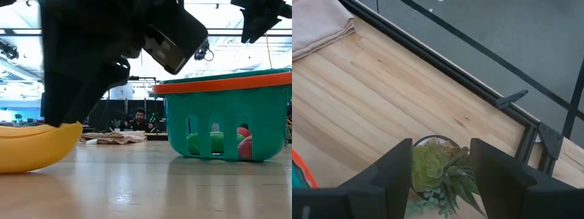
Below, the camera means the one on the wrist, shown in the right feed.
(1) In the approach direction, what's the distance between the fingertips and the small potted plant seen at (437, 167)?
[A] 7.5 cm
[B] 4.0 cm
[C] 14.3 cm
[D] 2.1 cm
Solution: C
